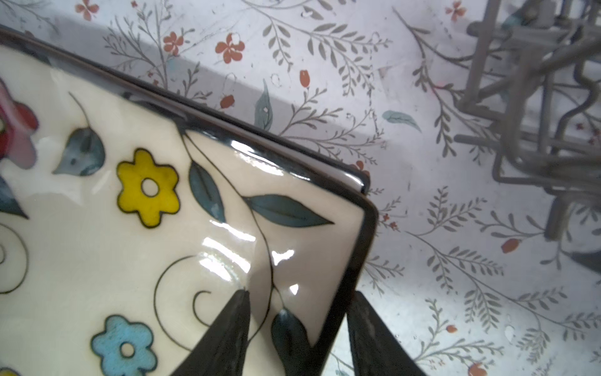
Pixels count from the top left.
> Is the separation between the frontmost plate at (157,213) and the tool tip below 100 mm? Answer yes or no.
yes
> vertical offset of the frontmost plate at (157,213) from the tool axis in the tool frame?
up 31 mm
